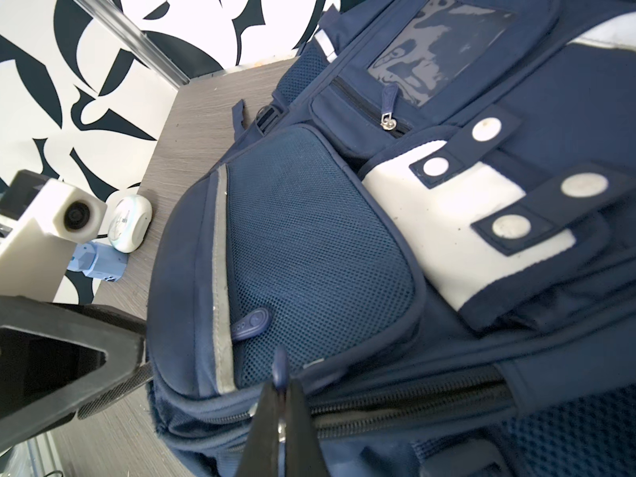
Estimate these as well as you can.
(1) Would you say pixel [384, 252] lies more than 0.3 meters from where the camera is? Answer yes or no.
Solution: no
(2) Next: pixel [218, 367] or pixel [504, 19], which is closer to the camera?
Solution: pixel [218, 367]
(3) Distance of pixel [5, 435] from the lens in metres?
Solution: 0.092
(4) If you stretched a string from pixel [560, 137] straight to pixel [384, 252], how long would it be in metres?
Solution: 0.107
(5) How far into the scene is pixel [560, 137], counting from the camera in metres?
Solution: 0.154
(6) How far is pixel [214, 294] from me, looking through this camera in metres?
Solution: 0.142
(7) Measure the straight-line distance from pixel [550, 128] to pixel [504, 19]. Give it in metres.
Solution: 0.099
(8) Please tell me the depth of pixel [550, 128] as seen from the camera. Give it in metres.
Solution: 0.159
